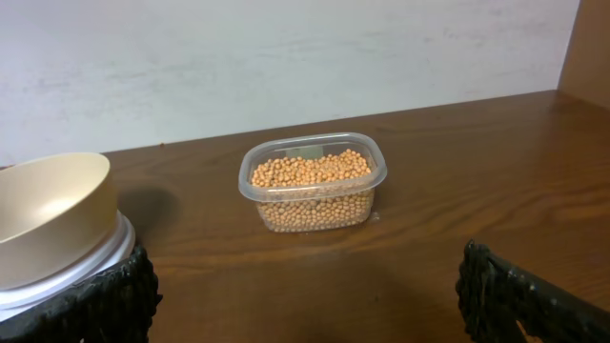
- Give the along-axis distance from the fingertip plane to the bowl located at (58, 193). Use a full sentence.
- The approach-axis offset between the TCP and the bowl located at (58, 193) is 25.3cm.
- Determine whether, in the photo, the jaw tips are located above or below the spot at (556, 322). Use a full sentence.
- In the photo, the jaw tips are above the spot at (556, 322).
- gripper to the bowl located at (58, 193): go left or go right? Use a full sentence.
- To grasp the bowl located at (58, 193), the jaws have to slide left.
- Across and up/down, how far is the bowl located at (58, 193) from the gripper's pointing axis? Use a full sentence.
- To center the bowl located at (58, 193) on the tool axis, the gripper moves 29.9cm left and 11.0cm down.
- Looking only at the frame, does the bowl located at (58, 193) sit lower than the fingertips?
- No.
